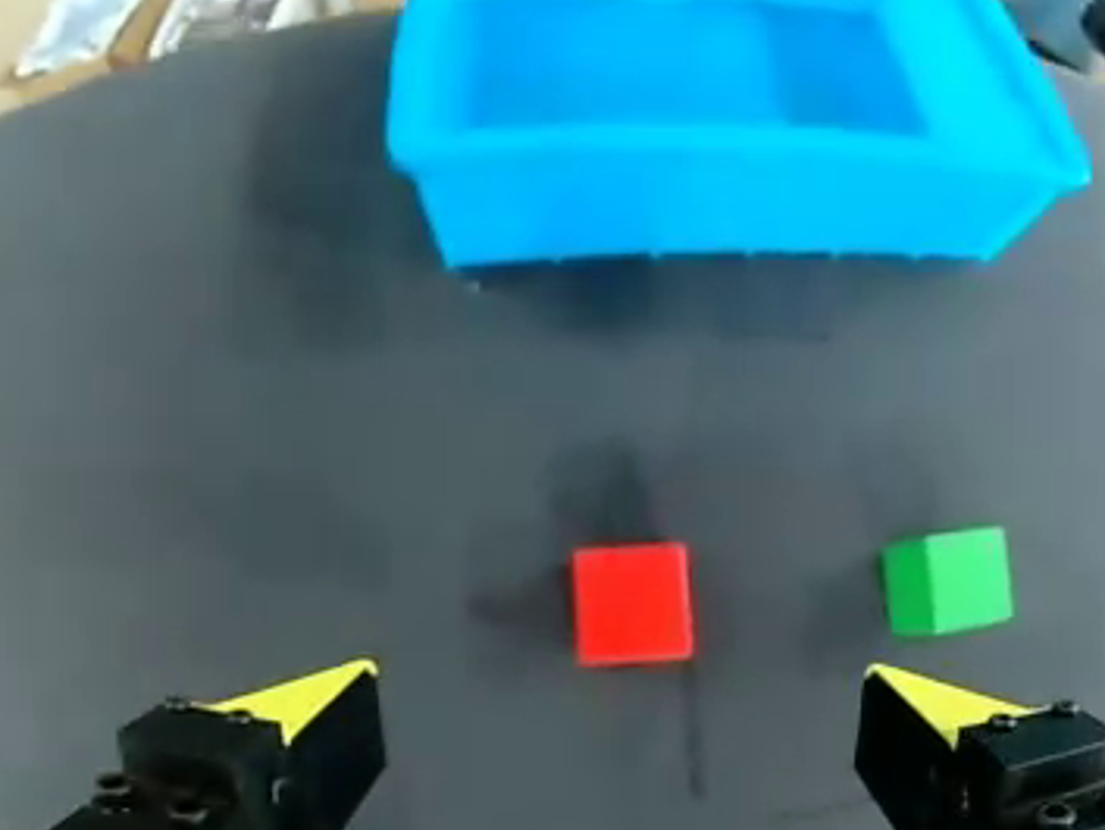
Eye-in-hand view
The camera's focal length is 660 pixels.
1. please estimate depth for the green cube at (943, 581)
17.6 cm
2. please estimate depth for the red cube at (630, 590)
17.0 cm
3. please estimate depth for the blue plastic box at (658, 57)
25.5 cm
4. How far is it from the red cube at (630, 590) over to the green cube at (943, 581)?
9.3 cm
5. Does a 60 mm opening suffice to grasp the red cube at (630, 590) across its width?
yes
